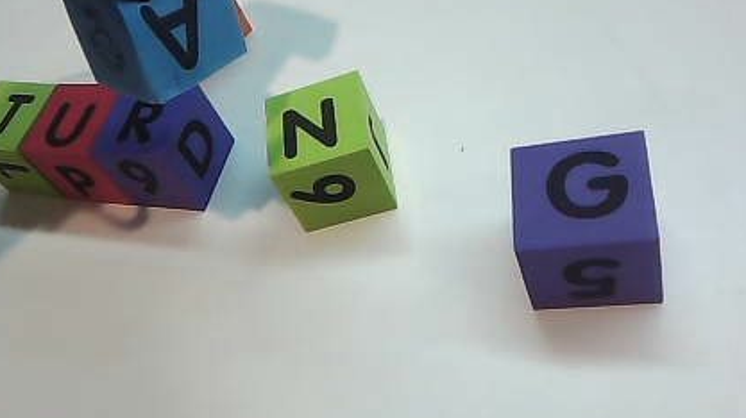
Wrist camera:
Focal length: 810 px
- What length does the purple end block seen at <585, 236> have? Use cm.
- Approximately 6.9 cm.
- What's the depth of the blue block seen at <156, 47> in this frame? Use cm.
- Depth: 32.8 cm.
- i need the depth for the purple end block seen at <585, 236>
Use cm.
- I'd say 30.2 cm.
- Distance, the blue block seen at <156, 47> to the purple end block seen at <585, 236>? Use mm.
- About 181 mm, straight-line.
